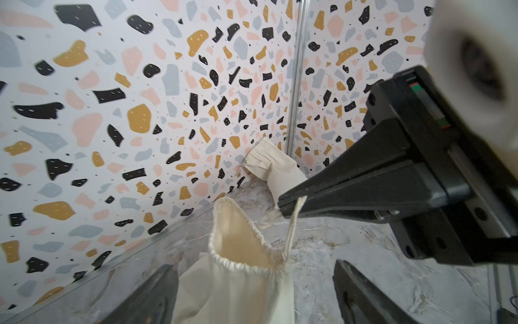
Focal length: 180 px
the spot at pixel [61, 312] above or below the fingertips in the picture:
below
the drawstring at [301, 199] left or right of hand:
right
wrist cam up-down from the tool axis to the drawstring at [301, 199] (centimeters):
up: 2.1
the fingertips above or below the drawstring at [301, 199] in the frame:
below
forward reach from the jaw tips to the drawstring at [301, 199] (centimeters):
3.1
